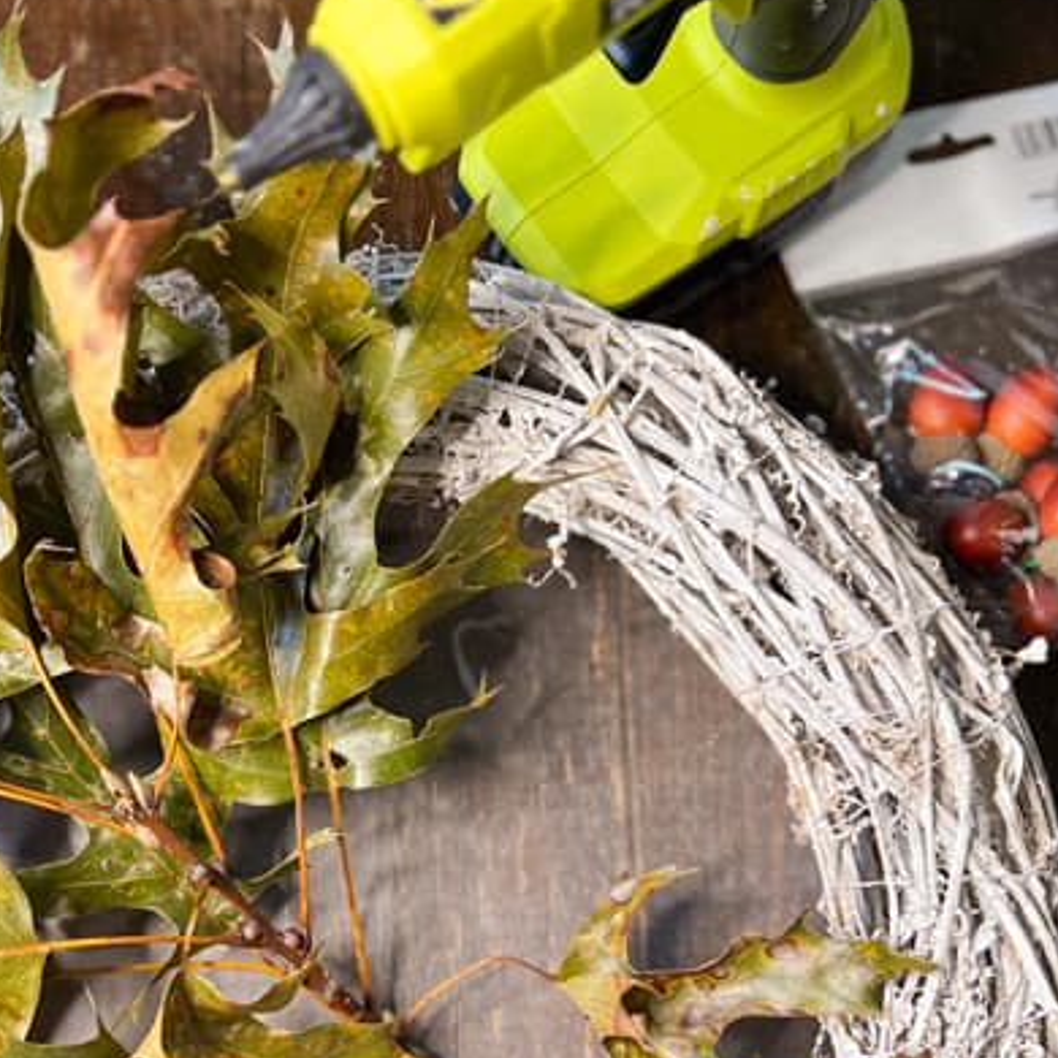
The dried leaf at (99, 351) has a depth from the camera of 67.9 centimeters.
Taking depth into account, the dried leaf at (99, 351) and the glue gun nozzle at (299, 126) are 6.5 centimeters apart.
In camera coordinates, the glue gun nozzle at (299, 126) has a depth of 66.1 centimeters.
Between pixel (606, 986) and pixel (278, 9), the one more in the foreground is pixel (606, 986).
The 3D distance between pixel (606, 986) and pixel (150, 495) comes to 17.0 centimeters.
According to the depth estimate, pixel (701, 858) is 84.5 centimeters from the camera.
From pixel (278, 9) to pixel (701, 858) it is 28.5 centimeters.
